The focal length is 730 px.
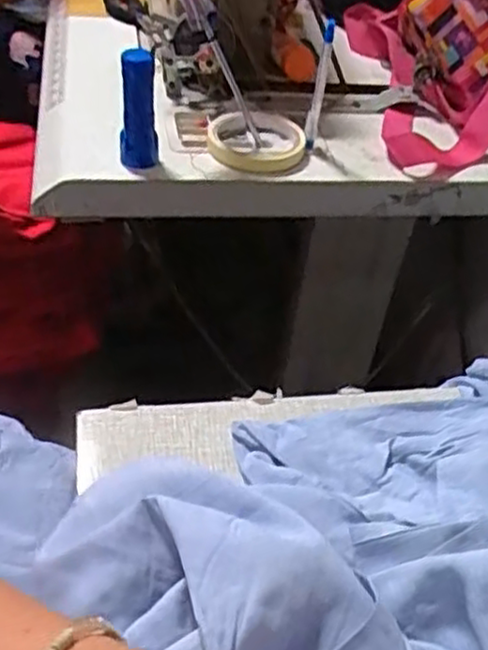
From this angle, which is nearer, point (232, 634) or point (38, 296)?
point (232, 634)

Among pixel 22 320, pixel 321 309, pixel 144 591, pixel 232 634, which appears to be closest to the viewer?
pixel 232 634

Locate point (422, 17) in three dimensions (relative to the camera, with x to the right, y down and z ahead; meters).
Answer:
(0.184, -0.315, 0.756)

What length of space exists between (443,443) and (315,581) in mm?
150

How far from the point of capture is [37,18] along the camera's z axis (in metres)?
1.358

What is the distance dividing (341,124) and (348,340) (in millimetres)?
313

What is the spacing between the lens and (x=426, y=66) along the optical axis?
778mm

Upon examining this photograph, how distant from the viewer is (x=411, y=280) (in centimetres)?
110.1

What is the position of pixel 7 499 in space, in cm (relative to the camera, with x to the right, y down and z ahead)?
(-18.7, 13.9, 57.8)

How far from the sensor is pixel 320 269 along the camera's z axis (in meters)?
0.882

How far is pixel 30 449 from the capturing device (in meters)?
0.632

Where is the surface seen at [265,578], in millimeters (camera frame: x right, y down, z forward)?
(9, 111, 312)

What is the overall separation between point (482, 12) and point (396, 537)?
1.848ft

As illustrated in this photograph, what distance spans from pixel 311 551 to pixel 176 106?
1.818 ft

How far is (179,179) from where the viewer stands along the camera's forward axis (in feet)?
2.127

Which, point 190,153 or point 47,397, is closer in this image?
point 190,153

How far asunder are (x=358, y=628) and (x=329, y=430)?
0.152 metres

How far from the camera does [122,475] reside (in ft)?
1.318

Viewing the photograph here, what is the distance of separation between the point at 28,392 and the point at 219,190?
309 mm

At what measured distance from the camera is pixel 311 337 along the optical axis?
0.976 m

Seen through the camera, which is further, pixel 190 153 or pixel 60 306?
pixel 60 306

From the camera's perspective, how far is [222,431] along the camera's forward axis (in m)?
0.441

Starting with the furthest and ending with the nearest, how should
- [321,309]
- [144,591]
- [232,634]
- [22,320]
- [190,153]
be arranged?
[321,309] → [22,320] → [190,153] → [144,591] → [232,634]
